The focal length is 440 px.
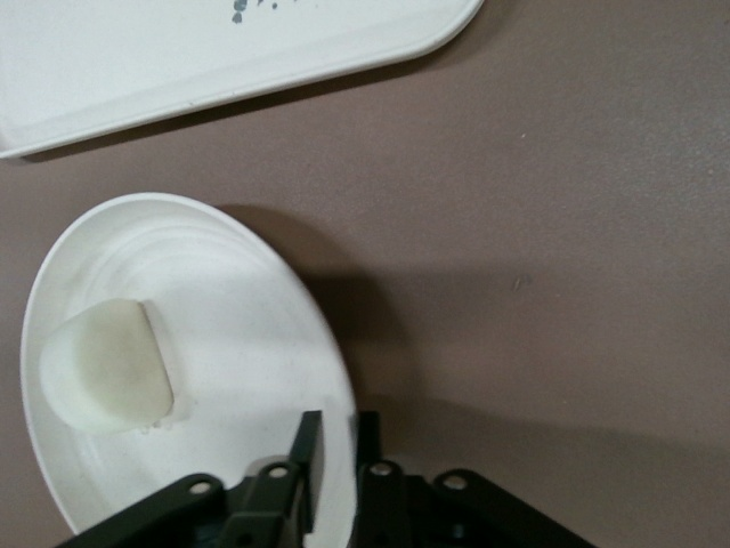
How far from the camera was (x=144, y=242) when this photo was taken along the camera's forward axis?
18.9 centimetres

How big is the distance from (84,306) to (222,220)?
98mm

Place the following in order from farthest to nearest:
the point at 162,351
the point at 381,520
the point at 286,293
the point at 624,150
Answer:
1. the point at 162,351
2. the point at 286,293
3. the point at 624,150
4. the point at 381,520

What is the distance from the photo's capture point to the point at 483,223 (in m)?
0.16

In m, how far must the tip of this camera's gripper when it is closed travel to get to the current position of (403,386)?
0.03

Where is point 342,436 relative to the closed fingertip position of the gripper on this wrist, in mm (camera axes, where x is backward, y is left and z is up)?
(0, -1, 0)

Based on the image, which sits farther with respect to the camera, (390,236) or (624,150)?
(390,236)

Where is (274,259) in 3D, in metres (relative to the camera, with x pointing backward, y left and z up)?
(-0.165, 0.035, 0.006)

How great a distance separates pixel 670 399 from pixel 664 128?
0.09 metres

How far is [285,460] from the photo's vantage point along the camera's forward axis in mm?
126

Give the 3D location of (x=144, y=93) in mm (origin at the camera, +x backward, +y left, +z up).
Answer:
(-204, 104, 85)

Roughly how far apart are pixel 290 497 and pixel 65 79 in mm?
235

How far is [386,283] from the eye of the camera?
17.5cm

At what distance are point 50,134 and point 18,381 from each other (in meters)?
0.14

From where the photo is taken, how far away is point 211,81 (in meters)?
0.19

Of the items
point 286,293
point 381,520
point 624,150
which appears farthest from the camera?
point 286,293

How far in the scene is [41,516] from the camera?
26.5 centimetres

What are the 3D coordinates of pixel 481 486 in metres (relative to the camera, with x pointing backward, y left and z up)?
(-0.108, -0.028, -0.052)

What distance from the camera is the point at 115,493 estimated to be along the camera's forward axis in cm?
21.0

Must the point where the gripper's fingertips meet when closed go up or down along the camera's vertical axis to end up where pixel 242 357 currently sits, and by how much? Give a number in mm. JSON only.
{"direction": "up", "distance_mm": 26}

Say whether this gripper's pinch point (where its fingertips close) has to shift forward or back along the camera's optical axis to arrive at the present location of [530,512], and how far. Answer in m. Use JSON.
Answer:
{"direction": "back", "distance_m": 0.065}

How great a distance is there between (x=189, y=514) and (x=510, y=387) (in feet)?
0.37

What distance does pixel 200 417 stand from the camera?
19.5cm

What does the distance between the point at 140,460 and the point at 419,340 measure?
5.82 inches

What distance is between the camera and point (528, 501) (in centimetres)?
16.0

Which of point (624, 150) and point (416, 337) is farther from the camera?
point (416, 337)

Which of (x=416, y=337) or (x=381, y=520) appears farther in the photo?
(x=416, y=337)
